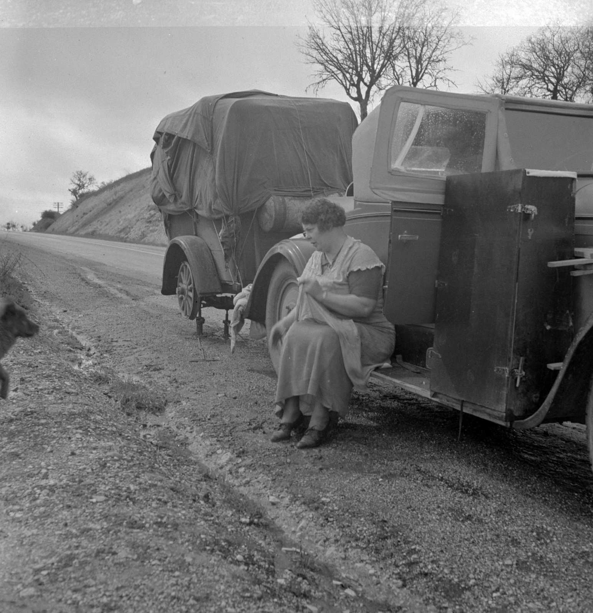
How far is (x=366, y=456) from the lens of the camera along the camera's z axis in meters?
4.19

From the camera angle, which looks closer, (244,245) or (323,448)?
(323,448)

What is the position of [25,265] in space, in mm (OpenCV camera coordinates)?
(-6492, -991, 16203)

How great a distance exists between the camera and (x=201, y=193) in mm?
7812

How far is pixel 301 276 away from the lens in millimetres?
4660

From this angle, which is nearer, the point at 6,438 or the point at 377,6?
the point at 6,438

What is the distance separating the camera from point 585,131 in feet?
14.8

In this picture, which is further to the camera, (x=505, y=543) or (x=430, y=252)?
(x=430, y=252)

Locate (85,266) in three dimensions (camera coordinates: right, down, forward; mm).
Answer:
(-5431, -1018, 17453)

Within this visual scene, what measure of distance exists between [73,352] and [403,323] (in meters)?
4.46

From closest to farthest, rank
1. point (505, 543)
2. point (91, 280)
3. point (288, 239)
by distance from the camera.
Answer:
point (505, 543), point (288, 239), point (91, 280)

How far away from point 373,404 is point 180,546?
2.84 metres

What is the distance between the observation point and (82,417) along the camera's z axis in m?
4.57

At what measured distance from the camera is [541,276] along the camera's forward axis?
11.3ft

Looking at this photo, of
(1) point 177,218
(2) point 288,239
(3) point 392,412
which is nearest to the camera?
(3) point 392,412

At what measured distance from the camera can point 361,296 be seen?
446 centimetres

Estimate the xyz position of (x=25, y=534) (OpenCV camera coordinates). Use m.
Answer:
(-1.16, 0.97, 2.90)

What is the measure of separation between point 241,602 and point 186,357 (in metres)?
4.74

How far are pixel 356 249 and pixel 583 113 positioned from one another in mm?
1779

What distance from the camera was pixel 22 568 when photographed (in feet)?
8.58

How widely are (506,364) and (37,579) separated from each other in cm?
238

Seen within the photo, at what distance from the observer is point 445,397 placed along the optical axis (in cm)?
400

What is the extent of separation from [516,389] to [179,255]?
5.90 meters
